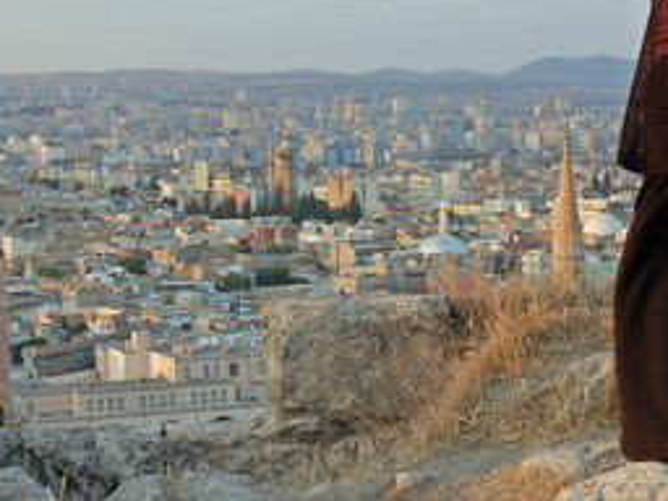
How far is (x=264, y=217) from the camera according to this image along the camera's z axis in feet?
96.6

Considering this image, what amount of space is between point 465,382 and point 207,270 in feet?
50.7

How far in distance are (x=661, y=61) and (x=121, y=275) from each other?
52.7ft

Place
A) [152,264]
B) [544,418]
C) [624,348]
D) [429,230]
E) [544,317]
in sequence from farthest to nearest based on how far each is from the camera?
[152,264], [429,230], [544,317], [544,418], [624,348]

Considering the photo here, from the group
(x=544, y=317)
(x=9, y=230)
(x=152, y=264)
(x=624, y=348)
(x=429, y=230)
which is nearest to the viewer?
(x=624, y=348)

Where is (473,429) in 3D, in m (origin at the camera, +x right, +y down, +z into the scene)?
(0.51, 0.65, 5.33)

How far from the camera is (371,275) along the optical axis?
1014cm

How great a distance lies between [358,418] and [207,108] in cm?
4837

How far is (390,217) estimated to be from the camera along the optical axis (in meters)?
23.1

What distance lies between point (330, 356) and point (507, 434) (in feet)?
4.41

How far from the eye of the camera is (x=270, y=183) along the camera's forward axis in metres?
34.9

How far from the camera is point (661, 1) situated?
4.06 metres

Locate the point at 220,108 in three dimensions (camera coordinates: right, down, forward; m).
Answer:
(-4.34, -5.43, 54.29)

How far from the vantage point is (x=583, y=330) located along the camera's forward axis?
6076 millimetres

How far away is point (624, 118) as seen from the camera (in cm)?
413

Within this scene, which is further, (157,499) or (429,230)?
(429,230)

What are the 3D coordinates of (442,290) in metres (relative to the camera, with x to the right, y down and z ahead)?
(0.49, 0.18, 6.58)

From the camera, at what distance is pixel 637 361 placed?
4.17 m

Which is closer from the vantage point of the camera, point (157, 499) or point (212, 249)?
point (157, 499)

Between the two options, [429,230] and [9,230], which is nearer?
[429,230]

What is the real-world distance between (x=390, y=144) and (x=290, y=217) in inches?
470

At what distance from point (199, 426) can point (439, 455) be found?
198cm

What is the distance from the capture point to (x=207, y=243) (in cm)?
2272
